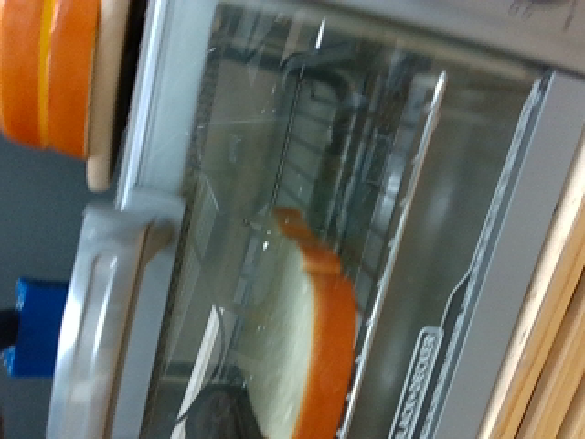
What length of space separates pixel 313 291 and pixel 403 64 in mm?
107

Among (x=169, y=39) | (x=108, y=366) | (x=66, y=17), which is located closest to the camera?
(x=108, y=366)

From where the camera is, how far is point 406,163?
0.781 ft

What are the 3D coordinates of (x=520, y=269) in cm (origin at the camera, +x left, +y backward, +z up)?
(-9.6, -24.8, -2.3)

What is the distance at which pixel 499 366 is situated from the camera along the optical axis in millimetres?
258

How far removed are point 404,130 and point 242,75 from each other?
0.071 meters

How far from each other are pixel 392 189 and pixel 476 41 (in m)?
0.068

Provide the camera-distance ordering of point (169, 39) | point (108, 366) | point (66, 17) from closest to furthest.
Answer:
point (108, 366)
point (169, 39)
point (66, 17)

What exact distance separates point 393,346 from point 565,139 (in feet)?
0.376

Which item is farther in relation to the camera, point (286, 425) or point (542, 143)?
point (286, 425)

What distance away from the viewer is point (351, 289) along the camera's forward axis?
0.845ft

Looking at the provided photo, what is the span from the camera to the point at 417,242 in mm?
244

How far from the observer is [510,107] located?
23.0 centimetres

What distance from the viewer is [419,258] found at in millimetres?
246

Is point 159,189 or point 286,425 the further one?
point 286,425

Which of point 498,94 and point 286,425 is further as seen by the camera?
point 286,425

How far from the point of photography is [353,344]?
0.247 m

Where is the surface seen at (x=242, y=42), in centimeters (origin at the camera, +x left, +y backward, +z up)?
(2.3, -21.7, 6.8)

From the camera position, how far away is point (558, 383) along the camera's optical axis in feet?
0.879

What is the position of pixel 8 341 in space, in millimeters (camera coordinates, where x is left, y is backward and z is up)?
(160, -308, -67)

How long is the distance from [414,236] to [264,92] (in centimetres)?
8.9

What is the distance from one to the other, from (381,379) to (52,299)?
0.190m

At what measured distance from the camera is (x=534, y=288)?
0.249 m
